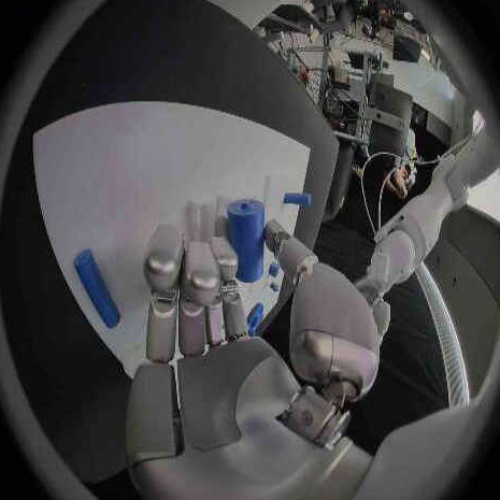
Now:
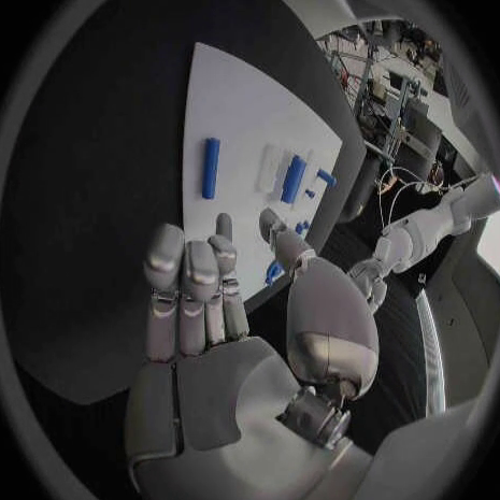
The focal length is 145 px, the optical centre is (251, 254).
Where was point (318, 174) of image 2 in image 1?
[285, 200]
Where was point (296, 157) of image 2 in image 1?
[239, 209]
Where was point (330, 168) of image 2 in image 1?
[300, 186]
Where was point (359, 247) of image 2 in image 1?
[349, 238]
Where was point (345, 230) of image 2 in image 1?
[332, 225]
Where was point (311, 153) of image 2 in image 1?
[269, 180]
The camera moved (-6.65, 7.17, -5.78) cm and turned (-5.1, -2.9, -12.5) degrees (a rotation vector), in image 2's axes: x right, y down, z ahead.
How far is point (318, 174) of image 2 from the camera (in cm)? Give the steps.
In image 1: (285, 200)
Lens distortion: too large to triangulate
Depth: about 30.4 cm
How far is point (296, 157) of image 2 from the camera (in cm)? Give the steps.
In image 1: (239, 209)
Lens distortion: too large to triangulate
Depth: about 20.6 cm
